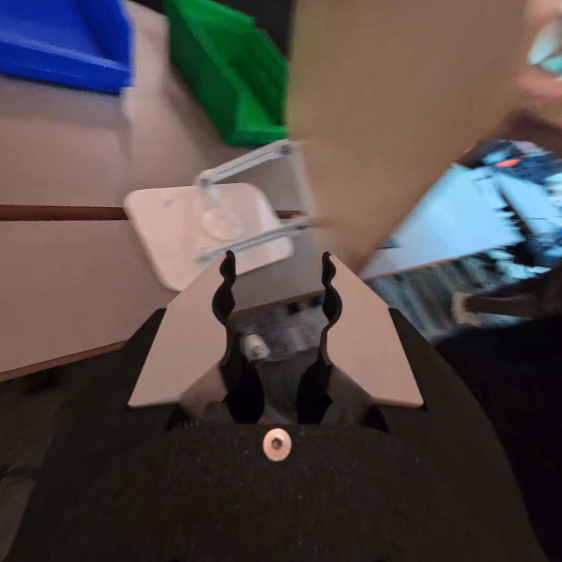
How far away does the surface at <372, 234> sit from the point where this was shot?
roughly 15.3 cm
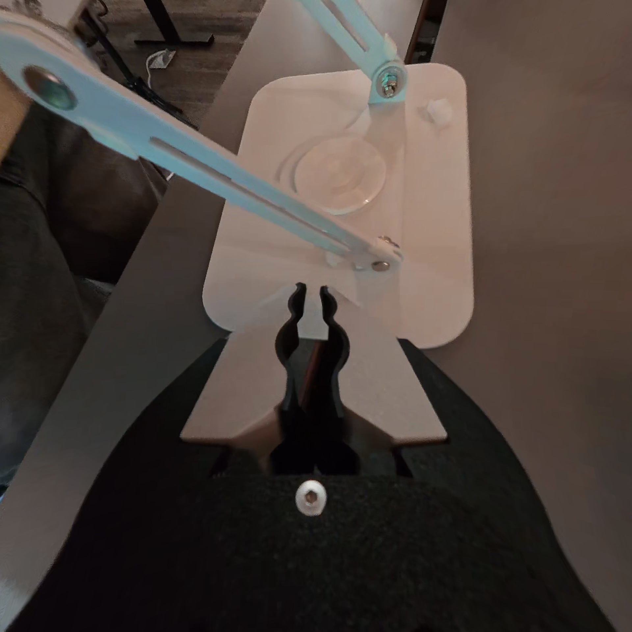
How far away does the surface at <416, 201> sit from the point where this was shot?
roughly 17.4 cm
